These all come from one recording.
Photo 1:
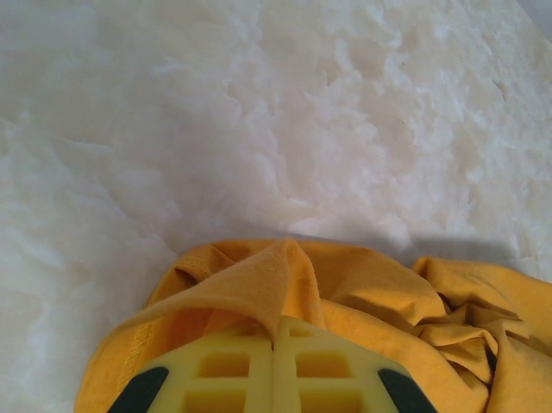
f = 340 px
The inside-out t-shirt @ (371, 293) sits 20.7cm from the camera.
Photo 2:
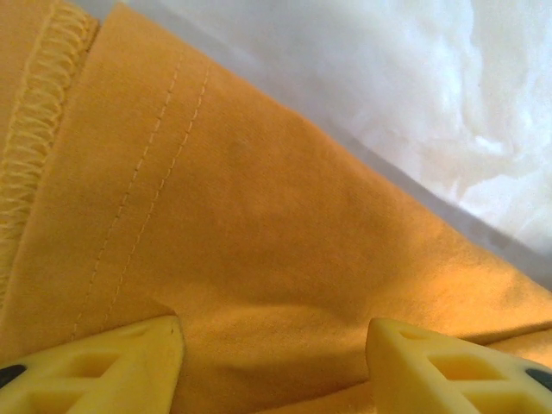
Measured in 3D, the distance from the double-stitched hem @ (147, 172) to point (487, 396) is 8.3cm.
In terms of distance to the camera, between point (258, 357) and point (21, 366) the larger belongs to point (258, 357).
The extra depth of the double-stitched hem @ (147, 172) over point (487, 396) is 2.4cm.
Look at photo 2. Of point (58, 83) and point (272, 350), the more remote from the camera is point (272, 350).
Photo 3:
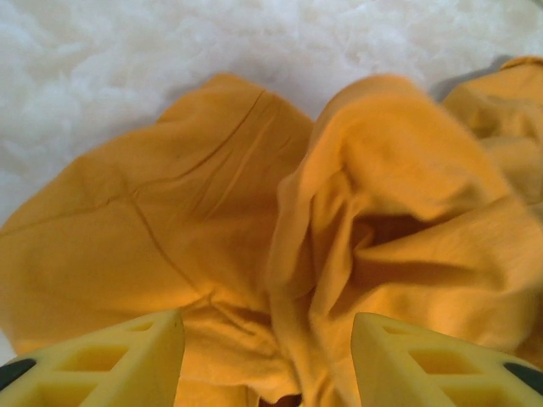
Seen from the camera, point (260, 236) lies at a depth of 19.8cm.
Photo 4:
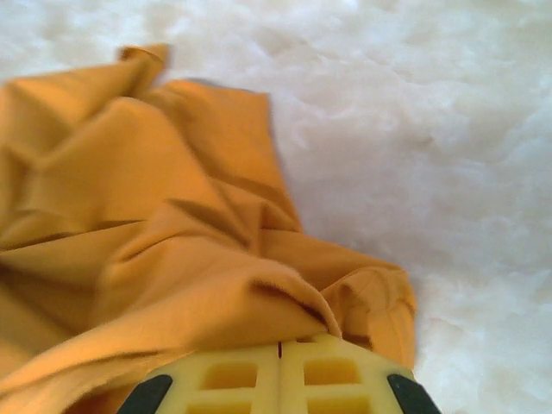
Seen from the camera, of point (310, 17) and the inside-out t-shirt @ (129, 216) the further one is point (310, 17).
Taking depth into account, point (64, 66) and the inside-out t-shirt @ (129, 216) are 21.7cm apart.
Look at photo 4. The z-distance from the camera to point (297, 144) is 25.3cm.
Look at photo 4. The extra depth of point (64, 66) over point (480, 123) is 11.6cm.
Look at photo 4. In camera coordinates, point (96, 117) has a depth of 22.5cm.
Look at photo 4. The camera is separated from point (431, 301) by 20.3cm.
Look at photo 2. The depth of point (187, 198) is 8.6cm.
